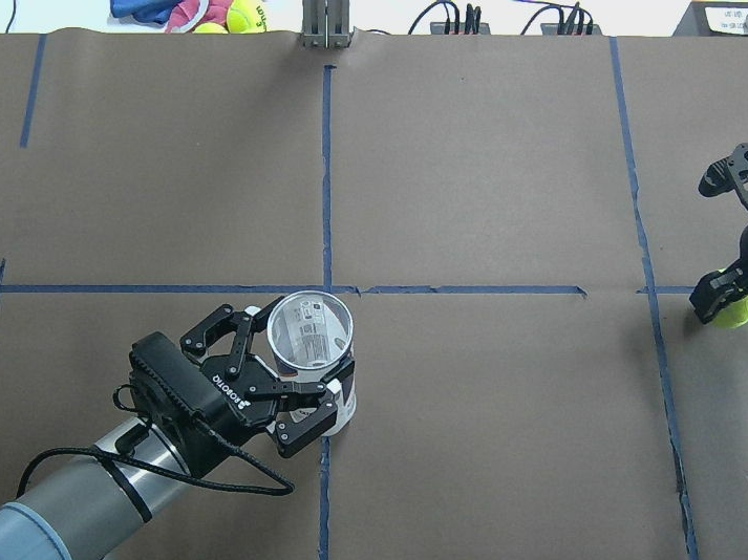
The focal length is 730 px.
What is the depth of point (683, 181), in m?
0.955
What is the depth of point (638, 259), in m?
0.914
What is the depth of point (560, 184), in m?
0.952
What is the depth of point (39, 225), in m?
0.928
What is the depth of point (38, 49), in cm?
102.5
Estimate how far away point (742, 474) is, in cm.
81.9
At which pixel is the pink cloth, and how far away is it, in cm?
(217, 11), 115.4 cm
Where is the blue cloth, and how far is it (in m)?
(147, 13), 1.179 m
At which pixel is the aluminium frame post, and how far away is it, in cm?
(324, 22), 99.1 cm
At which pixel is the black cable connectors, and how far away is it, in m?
(575, 21), 1.122 m
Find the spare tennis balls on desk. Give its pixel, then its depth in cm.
(243, 16), 111.0 cm
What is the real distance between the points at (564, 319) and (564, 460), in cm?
17.7
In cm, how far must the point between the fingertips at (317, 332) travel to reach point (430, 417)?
22.6
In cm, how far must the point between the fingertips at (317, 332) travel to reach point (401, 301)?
24.7
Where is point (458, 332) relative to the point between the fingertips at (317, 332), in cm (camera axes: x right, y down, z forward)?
16.3, -1.3, 21.1
